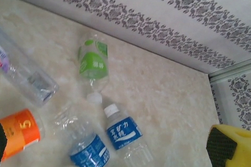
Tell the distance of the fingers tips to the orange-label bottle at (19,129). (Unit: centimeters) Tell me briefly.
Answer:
About 25.2 cm from the orange-label bottle at (19,129).
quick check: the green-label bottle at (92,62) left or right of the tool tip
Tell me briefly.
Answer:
It's left for the green-label bottle at (92,62).
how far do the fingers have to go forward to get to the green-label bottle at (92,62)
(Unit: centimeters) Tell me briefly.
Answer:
32.3 cm forward.
